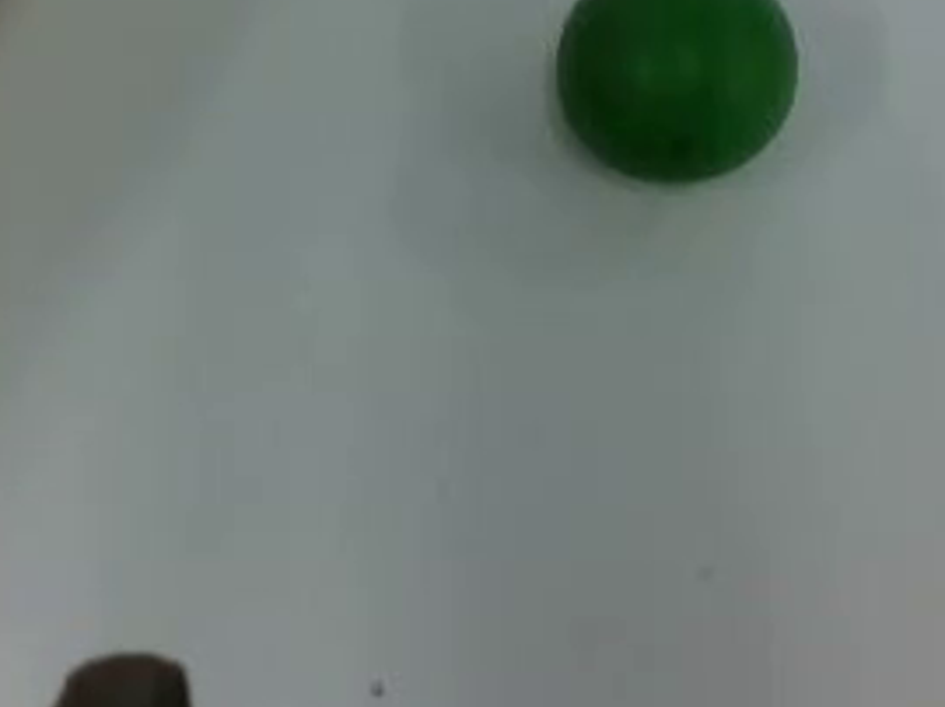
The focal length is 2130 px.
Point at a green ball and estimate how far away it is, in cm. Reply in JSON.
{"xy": [677, 64], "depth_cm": 38.3}
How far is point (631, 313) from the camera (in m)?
0.40
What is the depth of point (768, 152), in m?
0.41
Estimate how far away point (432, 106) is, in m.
0.42
